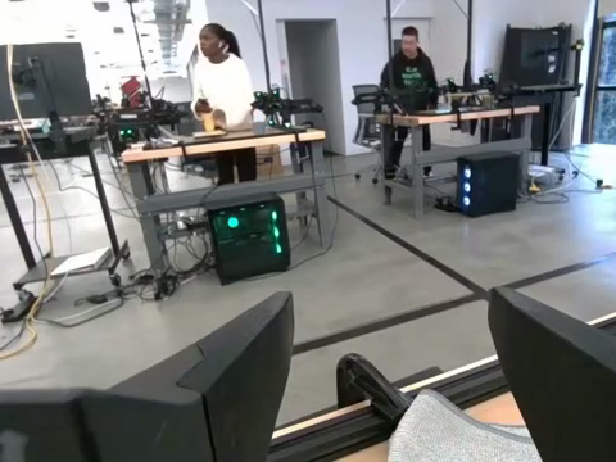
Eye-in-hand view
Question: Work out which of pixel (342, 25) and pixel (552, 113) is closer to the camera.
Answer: pixel (552, 113)

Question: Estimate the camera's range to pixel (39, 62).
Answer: 2.41 m

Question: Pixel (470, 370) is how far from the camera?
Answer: 0.35 m

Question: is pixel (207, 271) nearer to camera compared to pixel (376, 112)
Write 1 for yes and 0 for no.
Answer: 1

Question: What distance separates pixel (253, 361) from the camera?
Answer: 0.08 m

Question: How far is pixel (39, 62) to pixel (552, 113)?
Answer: 4.26 m

